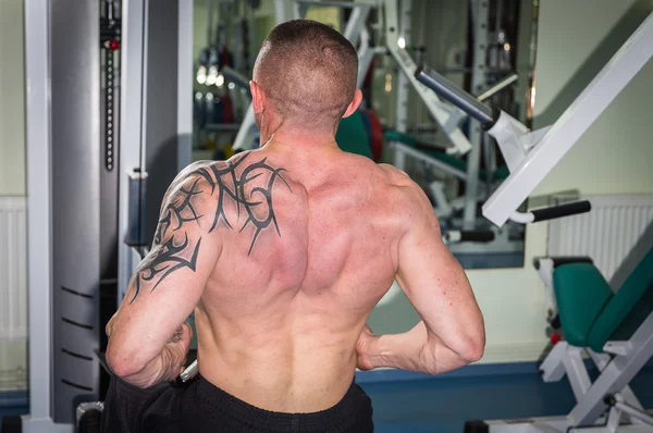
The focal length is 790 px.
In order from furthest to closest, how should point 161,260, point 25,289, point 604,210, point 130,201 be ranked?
1. point 604,210
2. point 25,289
3. point 130,201
4. point 161,260

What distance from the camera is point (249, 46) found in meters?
4.45

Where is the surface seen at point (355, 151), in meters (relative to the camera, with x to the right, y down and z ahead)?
(0.13, -0.30, 3.63)

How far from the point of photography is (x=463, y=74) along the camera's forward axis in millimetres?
4984

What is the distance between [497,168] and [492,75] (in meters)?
0.60

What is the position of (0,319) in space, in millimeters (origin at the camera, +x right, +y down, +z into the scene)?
(-1421, 448, 3443)

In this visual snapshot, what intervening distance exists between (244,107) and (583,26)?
187 cm

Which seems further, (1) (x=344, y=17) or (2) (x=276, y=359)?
(1) (x=344, y=17)

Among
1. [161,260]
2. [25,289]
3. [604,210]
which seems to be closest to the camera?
[161,260]

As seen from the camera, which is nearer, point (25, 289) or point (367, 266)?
point (367, 266)

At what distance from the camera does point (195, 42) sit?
13.8 ft

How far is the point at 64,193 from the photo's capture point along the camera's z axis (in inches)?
115

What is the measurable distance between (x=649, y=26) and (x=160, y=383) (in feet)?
5.64

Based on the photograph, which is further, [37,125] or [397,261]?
[37,125]

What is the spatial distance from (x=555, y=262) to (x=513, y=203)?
118 centimetres

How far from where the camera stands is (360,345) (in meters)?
1.73

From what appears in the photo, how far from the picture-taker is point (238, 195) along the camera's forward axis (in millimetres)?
1431

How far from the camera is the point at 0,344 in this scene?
356 centimetres

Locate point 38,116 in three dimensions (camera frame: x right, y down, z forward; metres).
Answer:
(-1.06, -0.37, 2.91)

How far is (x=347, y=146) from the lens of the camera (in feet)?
11.7

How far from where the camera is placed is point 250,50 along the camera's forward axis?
448 cm

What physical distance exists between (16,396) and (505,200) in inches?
94.1

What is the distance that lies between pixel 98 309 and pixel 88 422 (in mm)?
612
